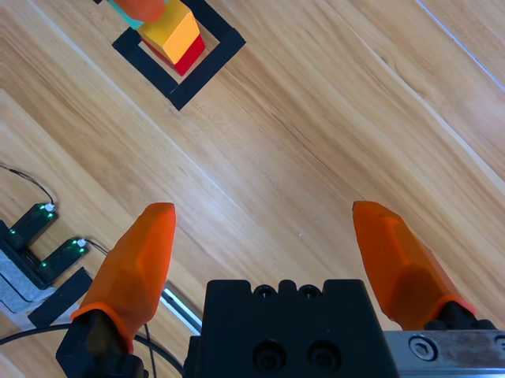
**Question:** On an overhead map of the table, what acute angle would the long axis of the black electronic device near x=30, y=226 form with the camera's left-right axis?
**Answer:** 42 deg.

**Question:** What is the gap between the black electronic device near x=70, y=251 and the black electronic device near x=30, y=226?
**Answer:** 2.3 cm.

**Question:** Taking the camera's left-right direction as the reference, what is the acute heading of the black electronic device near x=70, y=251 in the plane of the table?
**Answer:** 40 deg.

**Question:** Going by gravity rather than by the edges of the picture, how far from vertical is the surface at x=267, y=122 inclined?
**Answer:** 90 deg.

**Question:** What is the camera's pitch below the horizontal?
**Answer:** 87 deg.

